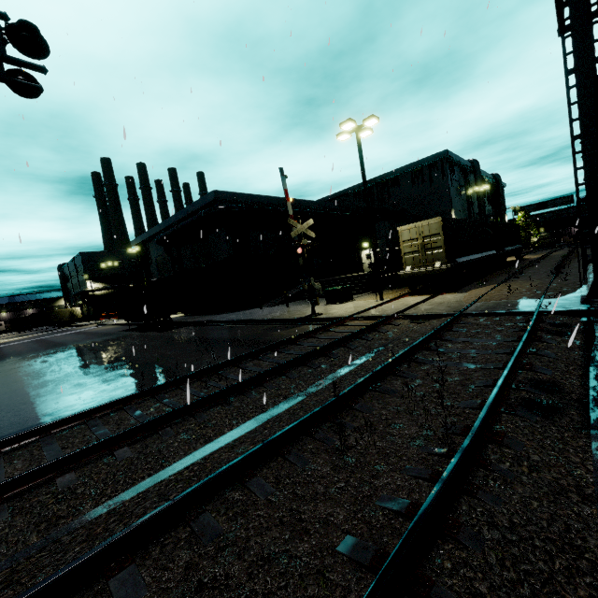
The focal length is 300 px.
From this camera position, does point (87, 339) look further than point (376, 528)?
Yes

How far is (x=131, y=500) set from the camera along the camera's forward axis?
3725 millimetres

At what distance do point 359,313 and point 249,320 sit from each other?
7.80 m

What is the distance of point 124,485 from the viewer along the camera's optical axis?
405 cm

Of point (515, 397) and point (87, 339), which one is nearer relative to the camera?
point (515, 397)

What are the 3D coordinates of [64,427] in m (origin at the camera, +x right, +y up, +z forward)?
(-4.71, -2.58, 6.00)

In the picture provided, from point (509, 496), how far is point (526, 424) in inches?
56.0

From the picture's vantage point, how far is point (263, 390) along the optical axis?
6535 millimetres

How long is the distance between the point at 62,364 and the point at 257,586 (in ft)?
56.3

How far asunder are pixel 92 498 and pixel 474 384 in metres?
5.93

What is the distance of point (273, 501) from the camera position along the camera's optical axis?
10.5 ft

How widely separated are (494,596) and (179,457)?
4.04 metres

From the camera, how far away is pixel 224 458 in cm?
421

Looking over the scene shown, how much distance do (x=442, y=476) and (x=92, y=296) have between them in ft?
254

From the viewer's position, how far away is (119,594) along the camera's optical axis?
2.39m

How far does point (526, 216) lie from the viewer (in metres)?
66.9

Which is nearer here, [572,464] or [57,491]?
[572,464]

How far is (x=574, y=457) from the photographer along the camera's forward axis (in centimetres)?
322

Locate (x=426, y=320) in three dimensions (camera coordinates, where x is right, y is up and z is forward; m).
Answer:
(4.68, -0.80, 10.96)

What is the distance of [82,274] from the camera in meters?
66.2

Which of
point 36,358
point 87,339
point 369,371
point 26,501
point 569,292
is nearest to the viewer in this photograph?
point 26,501

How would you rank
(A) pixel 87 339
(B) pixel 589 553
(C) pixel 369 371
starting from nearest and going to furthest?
1. (B) pixel 589 553
2. (C) pixel 369 371
3. (A) pixel 87 339

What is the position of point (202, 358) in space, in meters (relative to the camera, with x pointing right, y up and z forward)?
(-3.62, -2.22, 11.20)
